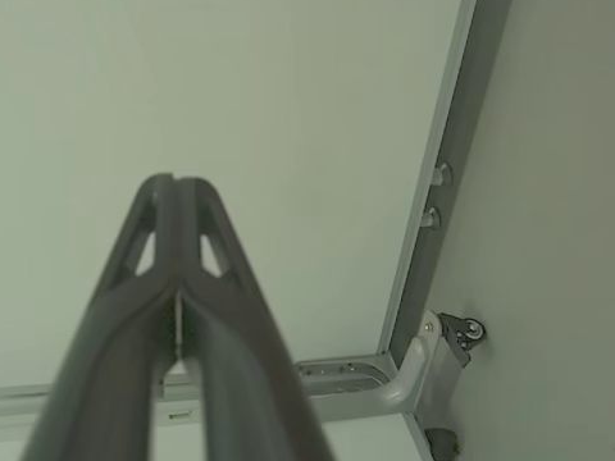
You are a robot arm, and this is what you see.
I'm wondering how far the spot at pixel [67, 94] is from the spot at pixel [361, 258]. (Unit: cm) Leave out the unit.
54.0
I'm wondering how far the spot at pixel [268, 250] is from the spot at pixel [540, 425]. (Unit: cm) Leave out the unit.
41.6
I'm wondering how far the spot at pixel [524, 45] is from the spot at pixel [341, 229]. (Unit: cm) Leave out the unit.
36.1
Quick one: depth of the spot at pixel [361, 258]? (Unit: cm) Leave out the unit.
106.6
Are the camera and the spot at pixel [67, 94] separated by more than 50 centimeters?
yes
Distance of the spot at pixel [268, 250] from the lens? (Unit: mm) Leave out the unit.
1006
